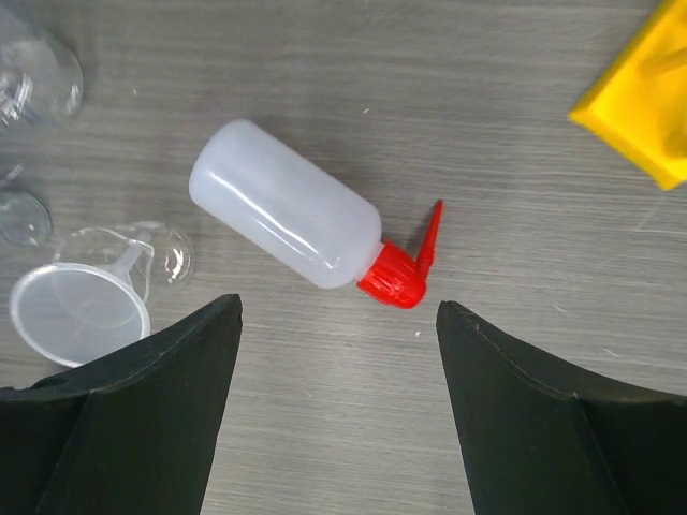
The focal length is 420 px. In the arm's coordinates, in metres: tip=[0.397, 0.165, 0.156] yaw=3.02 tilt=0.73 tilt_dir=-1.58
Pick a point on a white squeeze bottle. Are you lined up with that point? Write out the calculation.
White squeeze bottle: pixel (251, 181)
Where the gripper would land if it went straight down: (356, 266)
Offset right in the image ~ -0.057 m
Offset up in the image ~ 0.047 m
Image right, in the arm's axes = (cos(yaw), sin(yaw)) = (cos(3.02), sin(3.02)) = (-0.993, 0.121)
Image up, in the arm's axes = (-sin(yaw), cos(yaw)) = (-0.121, -0.993)
Move = offset right * image right + offset up * image up = -0.057 * (-0.993, 0.121) + 0.047 * (-0.121, -0.993) = (0.051, -0.054) m
Target = tip + move = (0.397, 0.165) + (0.051, -0.054) = (0.448, 0.111) m
Length of the move = sqrt(0.051**2 + (-0.054)**2) = 0.074 m
Lined up (within 0.02 m)? 0.074 >= 0.02, so no
